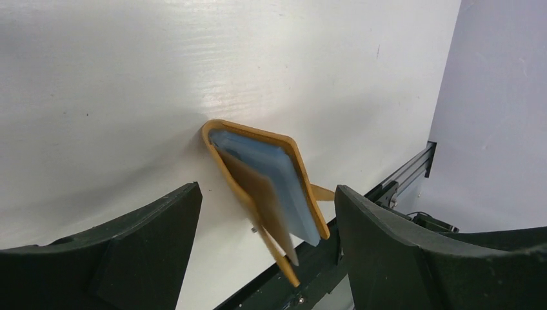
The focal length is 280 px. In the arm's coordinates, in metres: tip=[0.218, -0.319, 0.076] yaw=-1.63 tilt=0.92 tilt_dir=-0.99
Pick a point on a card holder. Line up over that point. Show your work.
Card holder: at (271, 187)
Going straight down, the gripper lands at: (199, 155)
Error right in the picture ≈ 0.014 m
Error up in the picture ≈ -0.008 m
Picture right, in the arm's axes = (cos(yaw), sin(yaw)) = (cos(-1.63), sin(-1.63)) = (-0.059, -0.998)
Picture up, in the arm's axes = (-sin(yaw), cos(yaw)) = (0.998, -0.059)
Move = error right × picture right + error up × picture up = 0.014 × (-0.059, -0.998) + (-0.008) × (0.998, -0.059) = (-0.009, -0.013) m
Target = tip + move = (0.218, -0.319) + (-0.009, -0.013) = (0.209, -0.332) m
Distance to move = √((-0.009)² + (-0.013)²) = 0.016 m
Lined up to begin with (within 0.02 m)? 0.016 < 0.02, so yes
